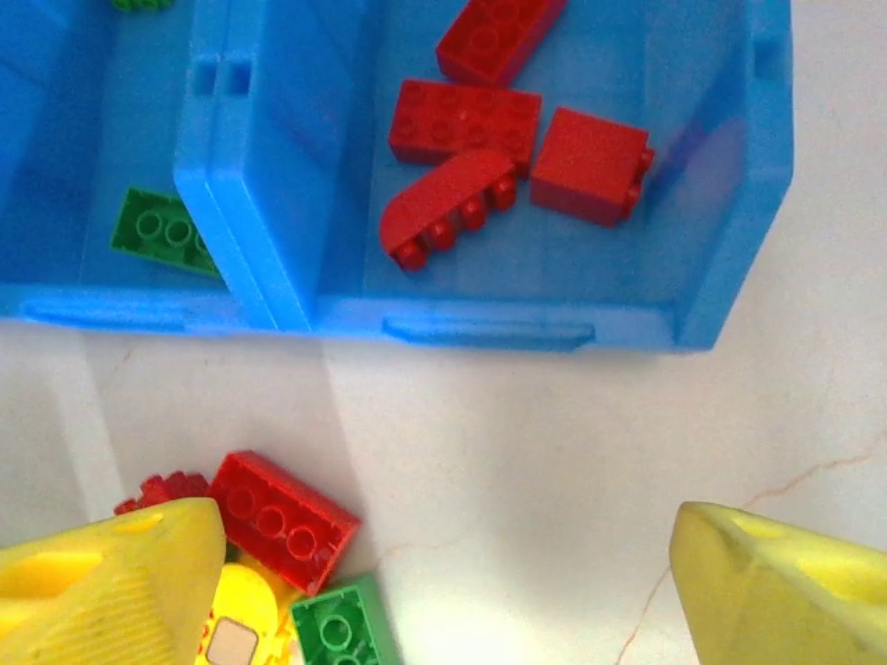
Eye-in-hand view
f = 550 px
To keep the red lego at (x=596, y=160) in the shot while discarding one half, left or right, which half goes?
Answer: Left.
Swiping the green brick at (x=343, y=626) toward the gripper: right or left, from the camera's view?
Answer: Right.
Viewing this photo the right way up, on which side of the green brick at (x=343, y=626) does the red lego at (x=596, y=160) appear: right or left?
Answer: Right.
